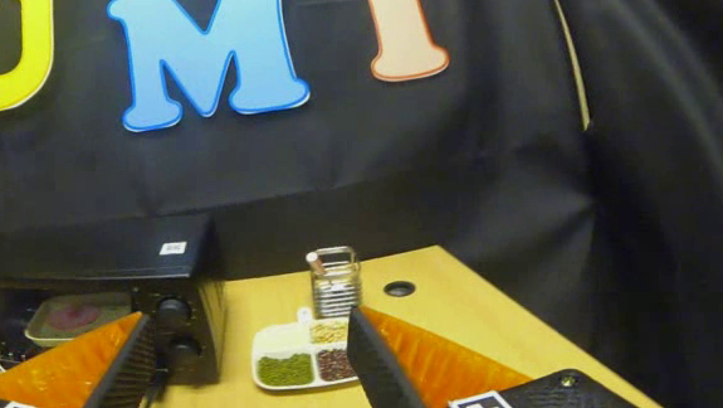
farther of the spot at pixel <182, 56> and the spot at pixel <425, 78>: The spot at pixel <425, 78>.
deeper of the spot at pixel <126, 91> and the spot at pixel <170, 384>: The spot at pixel <126, 91>.
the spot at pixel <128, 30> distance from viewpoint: 52.4 centimeters.
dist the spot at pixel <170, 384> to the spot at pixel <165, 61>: 55.9 centimeters.
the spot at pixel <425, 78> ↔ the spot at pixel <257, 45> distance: 30.9 centimeters.
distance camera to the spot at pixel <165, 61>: 55.6 centimeters.
